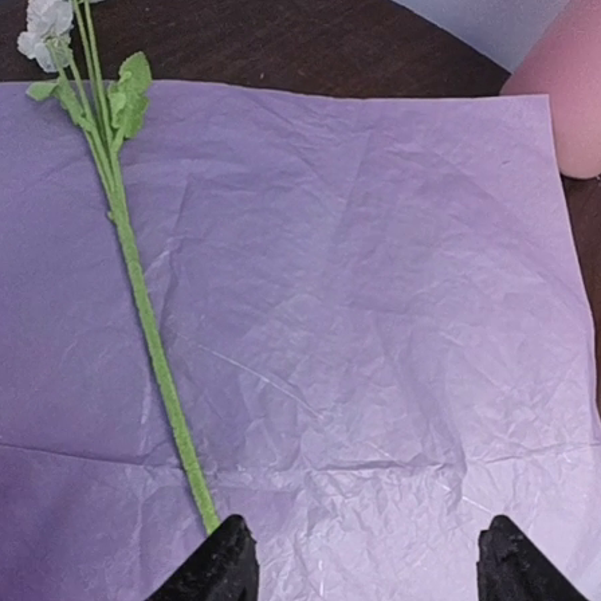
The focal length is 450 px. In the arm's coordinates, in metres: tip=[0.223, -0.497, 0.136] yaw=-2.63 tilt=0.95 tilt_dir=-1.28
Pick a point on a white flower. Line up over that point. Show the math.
White flower: pixel (48, 11)
Where the gripper would land: (294, 531)
Error right in the image ≈ -0.239 m
Error up in the image ≈ 0.319 m
Image right, in the arm's axes = (cos(yaw), sin(yaw)) = (cos(-2.63), sin(-2.63)) = (-0.872, -0.490)
Image up, in the arm's axes = (-sin(yaw), cos(yaw)) = (0.490, -0.872)
Move = error right × image right + error up × image up = -0.239 × (-0.872, -0.490) + 0.319 × (0.490, -0.872) = (0.365, -0.161) m
Goal = tip + move = (0.223, -0.497) + (0.365, -0.161) = (0.588, -0.658) m
Length of the move = √(0.365² + (-0.161)²) = 0.399 m
Already lined up (within 0.02 m)? 0.399 ≥ 0.02, so no
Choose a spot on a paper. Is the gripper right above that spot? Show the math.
Paper: pixel (361, 264)
Where the gripper would land: (294, 531)
Error right in the image ≈ 0.030 m
Error up in the image ≈ 0.149 m
Image right, in the arm's axes = (cos(yaw), sin(yaw)) = (cos(-2.63), sin(-2.63)) = (-0.872, -0.490)
Image up, in the arm's axes = (-sin(yaw), cos(yaw)) = (0.490, -0.872)
Move = error right × image right + error up × image up = 0.030 × (-0.872, -0.490) + 0.149 × (0.490, -0.872) = (0.047, -0.145) m
Goal = tip + move = (0.223, -0.497) + (0.047, -0.145) = (0.270, -0.642) m
Length of the move = √(0.047² + (-0.145)²) = 0.152 m
Lined up (within 0.02 m)? 0.152 ≥ 0.02, so no
